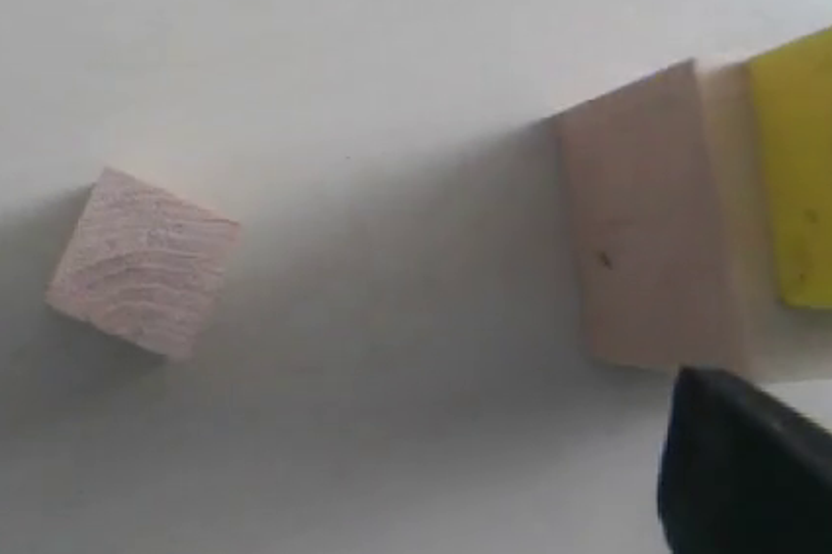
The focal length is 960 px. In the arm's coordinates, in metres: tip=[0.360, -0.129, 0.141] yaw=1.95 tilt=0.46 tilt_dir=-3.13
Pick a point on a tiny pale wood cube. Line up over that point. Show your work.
Tiny pale wood cube: pixel (138, 277)
Where the gripper would land: (207, 338)
Gap right in the picture: about -0.017 m
Gap up in the picture: about 0.016 m
Picture right, in the arm's axes = (cos(yaw), sin(yaw)) = (cos(1.95), sin(1.95)) = (-0.370, 0.929)
Picture up, in the arm's axes = (-sin(yaw), cos(yaw)) = (-0.929, -0.370)
Move = gap right * picture right + gap up * picture up = -0.017 * (-0.370, 0.929) + 0.016 * (-0.929, -0.370) = (-0.009, -0.022) m
Goal = tip + move = (0.360, -0.129) + (-0.009, -0.022) = (0.351, -0.151) m
Length of the move = sqrt((-0.009)^2 + (-0.022)^2) = 0.024 m
Already lined up (within 0.02 m)? 0.024 >= 0.02, so no
